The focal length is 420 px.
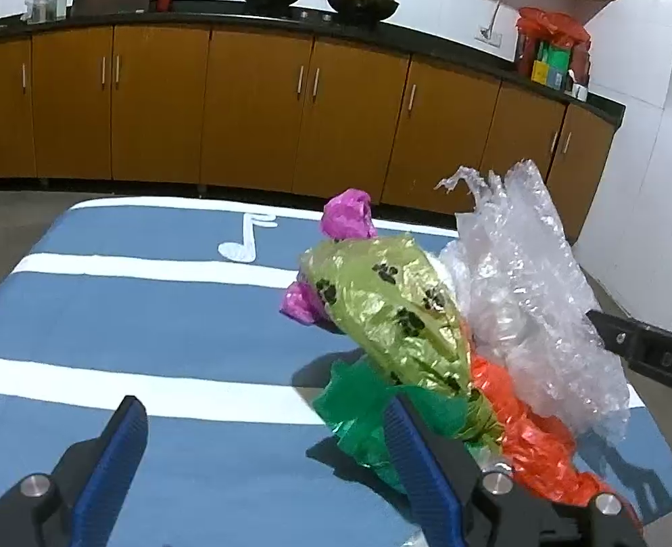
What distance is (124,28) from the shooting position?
3.886 ft

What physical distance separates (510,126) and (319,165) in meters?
0.852

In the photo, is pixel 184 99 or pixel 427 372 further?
pixel 184 99

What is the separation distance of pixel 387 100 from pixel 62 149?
1317mm

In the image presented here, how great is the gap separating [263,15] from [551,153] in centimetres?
138.7

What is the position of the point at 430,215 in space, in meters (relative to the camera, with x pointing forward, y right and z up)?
(1.840, 0.431, 0.262)

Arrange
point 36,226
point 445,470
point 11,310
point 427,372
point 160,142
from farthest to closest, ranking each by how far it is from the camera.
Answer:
1. point 160,142
2. point 36,226
3. point 11,310
4. point 427,372
5. point 445,470

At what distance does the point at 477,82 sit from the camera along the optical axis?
1498mm

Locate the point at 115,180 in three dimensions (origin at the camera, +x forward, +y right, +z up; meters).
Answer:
(1.487, -0.881, 0.395)

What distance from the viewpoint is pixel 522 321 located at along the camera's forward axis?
0.754 feet

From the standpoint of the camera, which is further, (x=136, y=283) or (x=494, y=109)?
(x=494, y=109)

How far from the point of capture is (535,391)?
20.8cm

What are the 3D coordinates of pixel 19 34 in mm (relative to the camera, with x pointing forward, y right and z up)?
(1069, -1174, 985)

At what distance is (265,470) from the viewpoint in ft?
0.595

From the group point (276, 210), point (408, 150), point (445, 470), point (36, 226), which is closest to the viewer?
point (445, 470)

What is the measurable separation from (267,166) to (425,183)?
661 millimetres

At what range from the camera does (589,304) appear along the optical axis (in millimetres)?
217

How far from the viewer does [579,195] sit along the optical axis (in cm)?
182.1

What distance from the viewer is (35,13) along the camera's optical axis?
127.7 centimetres

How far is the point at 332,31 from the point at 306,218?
122.1 centimetres

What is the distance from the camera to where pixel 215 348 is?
0.246 metres

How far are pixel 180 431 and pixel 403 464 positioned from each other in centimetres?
13.5
